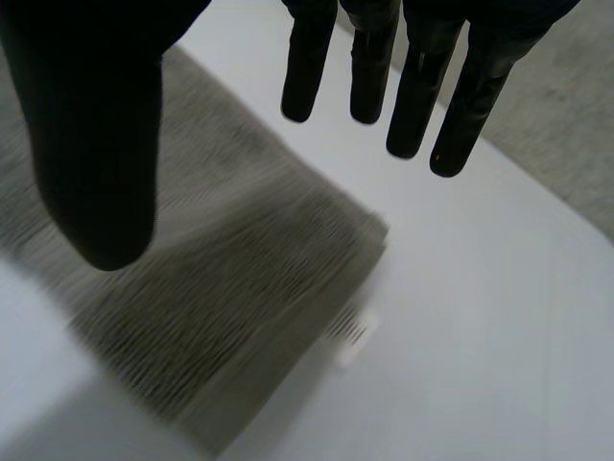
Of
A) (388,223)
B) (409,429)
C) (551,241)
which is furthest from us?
(551,241)

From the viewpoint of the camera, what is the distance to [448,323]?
0.265 metres

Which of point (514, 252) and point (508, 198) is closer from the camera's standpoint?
point (514, 252)

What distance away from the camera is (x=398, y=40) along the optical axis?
63.3 cm

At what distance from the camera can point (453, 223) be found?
0.366 meters

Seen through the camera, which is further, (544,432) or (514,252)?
(514,252)

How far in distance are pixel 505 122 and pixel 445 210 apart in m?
0.333

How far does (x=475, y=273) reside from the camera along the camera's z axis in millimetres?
323

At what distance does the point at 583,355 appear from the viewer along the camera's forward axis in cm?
31.8

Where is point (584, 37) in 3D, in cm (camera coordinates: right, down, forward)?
(38.8, -26.1, 51.7)

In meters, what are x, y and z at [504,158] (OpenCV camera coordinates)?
(0.326, -0.111, 0.611)

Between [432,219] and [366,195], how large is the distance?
73 mm

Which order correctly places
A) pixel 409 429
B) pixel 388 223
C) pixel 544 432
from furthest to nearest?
1. pixel 388 223
2. pixel 544 432
3. pixel 409 429

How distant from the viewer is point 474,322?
27.9 centimetres

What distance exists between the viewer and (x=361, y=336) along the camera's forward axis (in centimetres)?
22.3

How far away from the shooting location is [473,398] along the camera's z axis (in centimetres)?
23.0

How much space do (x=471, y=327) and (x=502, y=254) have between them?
0.132 m

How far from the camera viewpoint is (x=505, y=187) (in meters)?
0.514

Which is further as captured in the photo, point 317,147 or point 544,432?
point 317,147

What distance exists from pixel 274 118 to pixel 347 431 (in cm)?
25.7

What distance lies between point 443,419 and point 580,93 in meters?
0.554

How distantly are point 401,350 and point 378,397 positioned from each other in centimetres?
3.9

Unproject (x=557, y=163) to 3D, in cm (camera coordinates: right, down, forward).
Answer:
(40.2, -10.1, 59.3)
